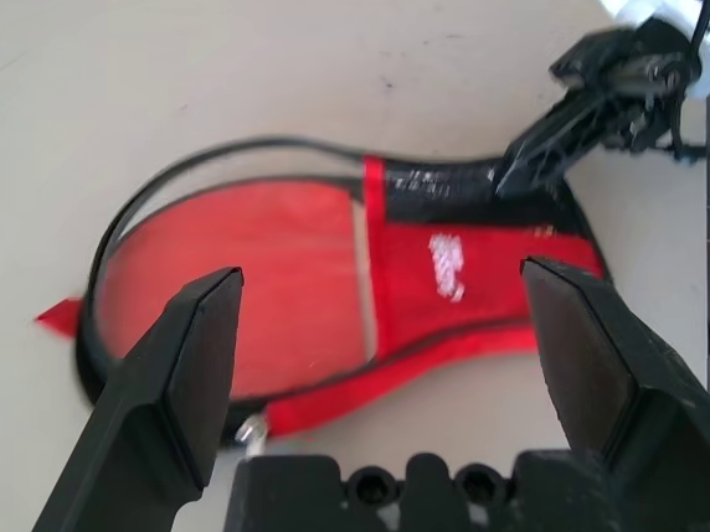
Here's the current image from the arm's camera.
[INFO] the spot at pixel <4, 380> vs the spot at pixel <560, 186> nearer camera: the spot at pixel <4, 380>
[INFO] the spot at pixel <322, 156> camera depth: 38 centimeters
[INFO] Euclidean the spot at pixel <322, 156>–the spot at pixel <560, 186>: 17 centimeters
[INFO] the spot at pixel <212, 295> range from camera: 10 centimeters
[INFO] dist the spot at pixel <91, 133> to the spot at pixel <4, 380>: 22 centimeters
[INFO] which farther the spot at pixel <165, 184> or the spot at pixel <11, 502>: the spot at pixel <165, 184>
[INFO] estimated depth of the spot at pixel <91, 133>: 40 centimeters
